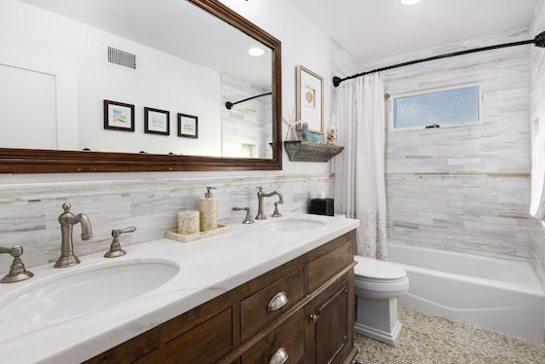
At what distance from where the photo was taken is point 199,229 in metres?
1.32

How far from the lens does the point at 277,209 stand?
1922mm

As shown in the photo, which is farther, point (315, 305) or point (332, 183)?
point (332, 183)

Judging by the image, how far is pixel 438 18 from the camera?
2176 mm

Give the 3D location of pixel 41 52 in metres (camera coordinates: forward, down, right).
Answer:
(0.96, -0.44, -0.77)

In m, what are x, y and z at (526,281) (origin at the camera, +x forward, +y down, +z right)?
(2.05, 0.77, 1.97)

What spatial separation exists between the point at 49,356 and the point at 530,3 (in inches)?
127

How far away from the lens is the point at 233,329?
0.86 meters

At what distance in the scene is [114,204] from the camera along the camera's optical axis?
115 centimetres

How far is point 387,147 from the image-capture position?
304cm

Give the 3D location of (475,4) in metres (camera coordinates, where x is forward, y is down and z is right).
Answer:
(1.99, -1.36, 1.55)

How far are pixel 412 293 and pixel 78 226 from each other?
240 cm

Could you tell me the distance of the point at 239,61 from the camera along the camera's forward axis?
1681 mm

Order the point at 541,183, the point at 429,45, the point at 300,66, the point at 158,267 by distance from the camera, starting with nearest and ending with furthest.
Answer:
the point at 158,267 < the point at 541,183 < the point at 300,66 < the point at 429,45

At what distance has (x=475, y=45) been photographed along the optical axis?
2519 millimetres

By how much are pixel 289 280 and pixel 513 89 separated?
2753 mm

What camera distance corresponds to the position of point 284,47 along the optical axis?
202cm

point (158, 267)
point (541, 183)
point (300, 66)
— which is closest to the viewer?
point (158, 267)

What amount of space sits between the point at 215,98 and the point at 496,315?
2.45 meters

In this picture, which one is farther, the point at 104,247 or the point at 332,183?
the point at 332,183

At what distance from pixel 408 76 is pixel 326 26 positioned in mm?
1136

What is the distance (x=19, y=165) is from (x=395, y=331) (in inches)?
89.4

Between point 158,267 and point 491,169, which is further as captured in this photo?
point 491,169
